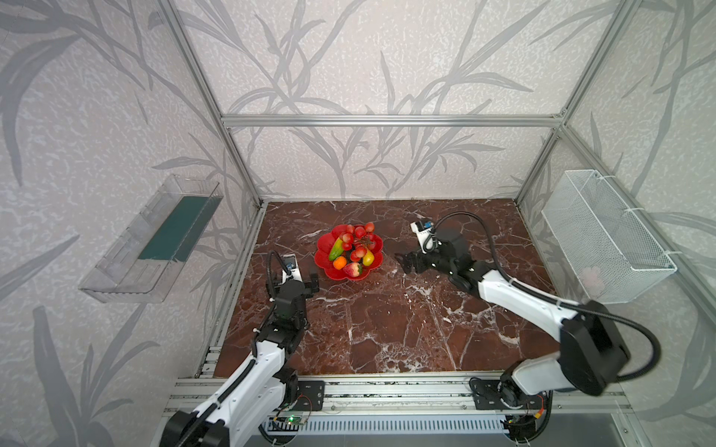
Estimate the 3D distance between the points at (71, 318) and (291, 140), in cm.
76.8
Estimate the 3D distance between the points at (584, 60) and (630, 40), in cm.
11.0
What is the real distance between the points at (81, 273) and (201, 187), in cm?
41.7
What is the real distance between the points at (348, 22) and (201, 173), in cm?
64.6
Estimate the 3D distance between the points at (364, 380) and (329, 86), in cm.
91.5
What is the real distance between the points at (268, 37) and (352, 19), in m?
0.25
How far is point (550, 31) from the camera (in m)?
0.78
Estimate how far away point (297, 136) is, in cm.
102.9
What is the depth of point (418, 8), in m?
0.74
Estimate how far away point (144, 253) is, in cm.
65.9
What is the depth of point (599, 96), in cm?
84.0
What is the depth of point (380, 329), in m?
0.88
